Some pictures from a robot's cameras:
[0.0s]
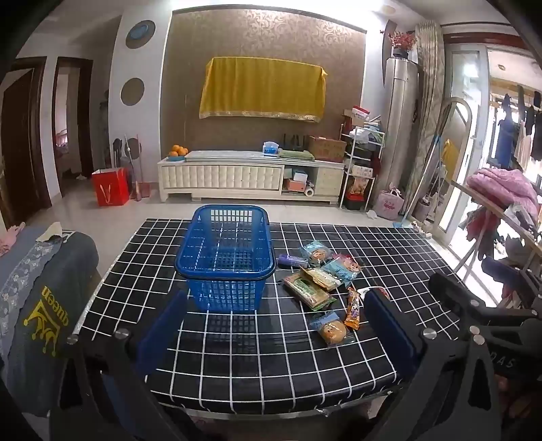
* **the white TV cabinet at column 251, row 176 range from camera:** 5.8ft.
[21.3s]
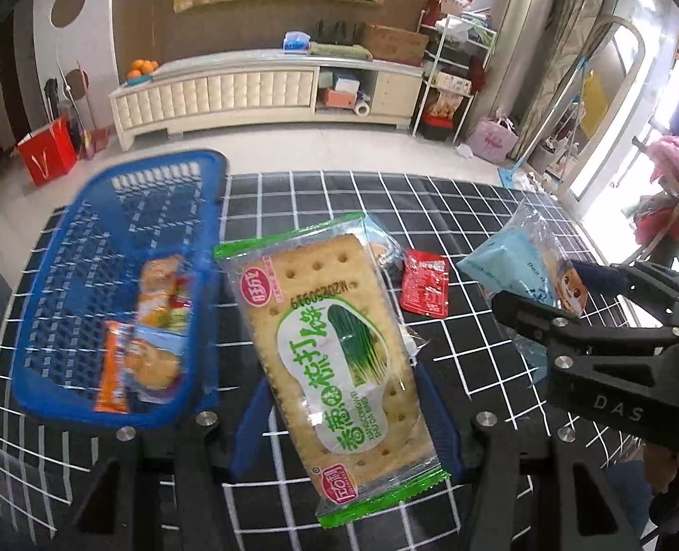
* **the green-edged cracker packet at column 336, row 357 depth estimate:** 0.3ft.
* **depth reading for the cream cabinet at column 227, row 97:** 3.9ft.
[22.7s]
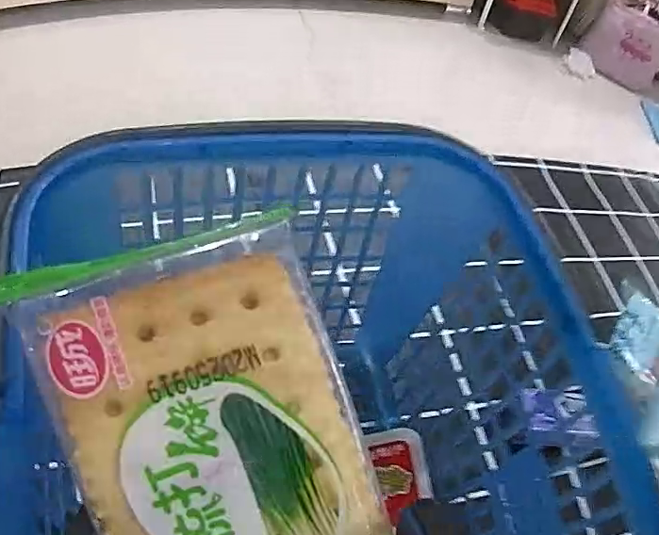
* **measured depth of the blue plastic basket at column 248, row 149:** 0.6ft.
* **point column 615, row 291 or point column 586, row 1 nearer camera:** Point column 615, row 291.
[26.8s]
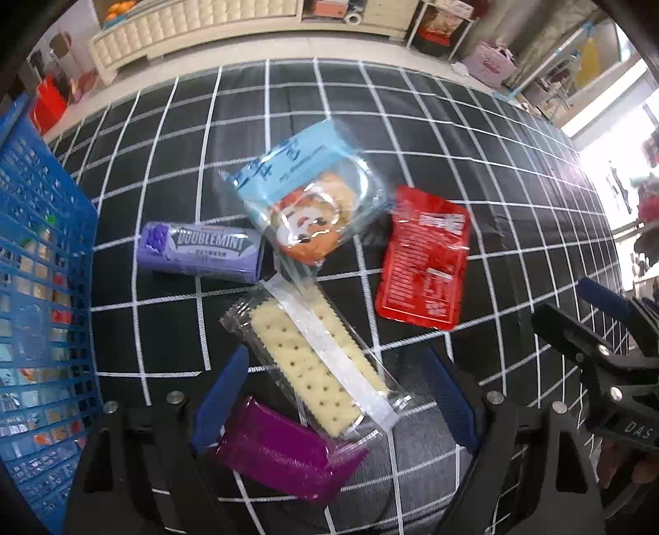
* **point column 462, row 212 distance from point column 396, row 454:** 0.6ft.
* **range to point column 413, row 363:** 0.5ft.
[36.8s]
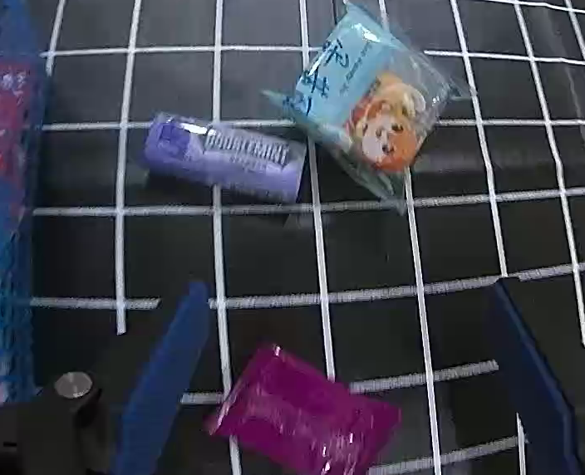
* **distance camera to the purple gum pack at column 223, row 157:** 0.8ft.
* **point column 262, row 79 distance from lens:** 0.9ft.
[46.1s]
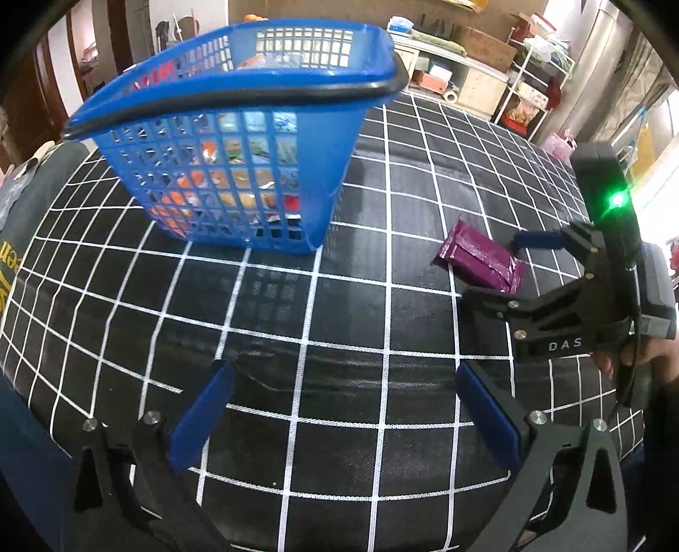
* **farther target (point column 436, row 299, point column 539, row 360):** Point column 436, row 299.
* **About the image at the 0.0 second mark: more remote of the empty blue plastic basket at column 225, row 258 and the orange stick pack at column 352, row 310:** The empty blue plastic basket.
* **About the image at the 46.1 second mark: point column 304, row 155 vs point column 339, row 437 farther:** Point column 339, row 437.
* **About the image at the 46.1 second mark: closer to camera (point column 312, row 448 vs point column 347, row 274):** Point column 312, row 448.
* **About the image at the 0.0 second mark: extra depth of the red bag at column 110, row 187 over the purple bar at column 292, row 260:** 3.2ft.
